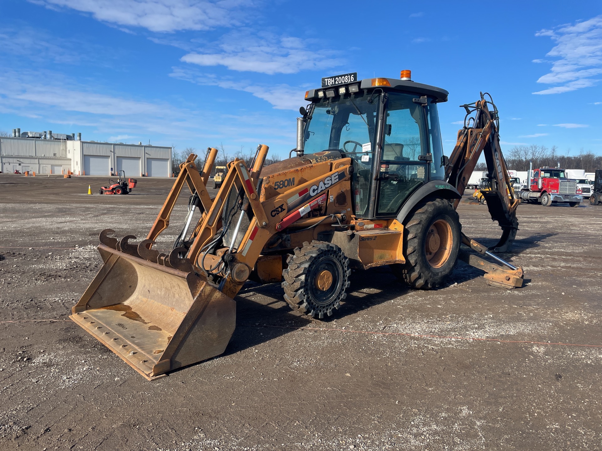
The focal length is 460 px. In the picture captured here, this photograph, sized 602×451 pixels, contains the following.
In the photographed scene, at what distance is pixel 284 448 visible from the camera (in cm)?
294

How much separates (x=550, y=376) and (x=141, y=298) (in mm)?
4323

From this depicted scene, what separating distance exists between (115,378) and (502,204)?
8183mm

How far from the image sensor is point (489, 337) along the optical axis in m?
4.96

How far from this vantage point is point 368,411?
11.2 feet

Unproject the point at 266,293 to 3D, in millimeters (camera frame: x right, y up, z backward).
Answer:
(-496, -972, -6457)

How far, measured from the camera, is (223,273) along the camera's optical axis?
15.5 feet

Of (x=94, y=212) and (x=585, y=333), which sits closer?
(x=585, y=333)

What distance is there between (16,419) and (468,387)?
3.45m

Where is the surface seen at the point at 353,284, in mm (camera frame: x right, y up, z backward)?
(825, -928, -7109)

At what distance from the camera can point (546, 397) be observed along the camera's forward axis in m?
3.64

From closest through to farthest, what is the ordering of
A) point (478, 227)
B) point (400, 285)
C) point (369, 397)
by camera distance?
point (369, 397)
point (400, 285)
point (478, 227)

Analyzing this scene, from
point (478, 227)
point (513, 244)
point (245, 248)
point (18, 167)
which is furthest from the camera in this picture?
point (18, 167)

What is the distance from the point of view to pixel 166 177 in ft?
258

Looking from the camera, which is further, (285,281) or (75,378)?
(285,281)

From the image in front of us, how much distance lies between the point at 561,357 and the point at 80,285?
20.5 ft

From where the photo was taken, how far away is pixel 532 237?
13008mm

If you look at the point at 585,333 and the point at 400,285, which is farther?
the point at 400,285

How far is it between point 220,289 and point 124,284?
1619 mm

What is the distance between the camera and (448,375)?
158 inches

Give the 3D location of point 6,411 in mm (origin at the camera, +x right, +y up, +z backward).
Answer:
(-2122, -1342, -3281)

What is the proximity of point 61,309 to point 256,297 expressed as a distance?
95.1 inches

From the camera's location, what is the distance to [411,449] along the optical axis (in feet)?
9.66
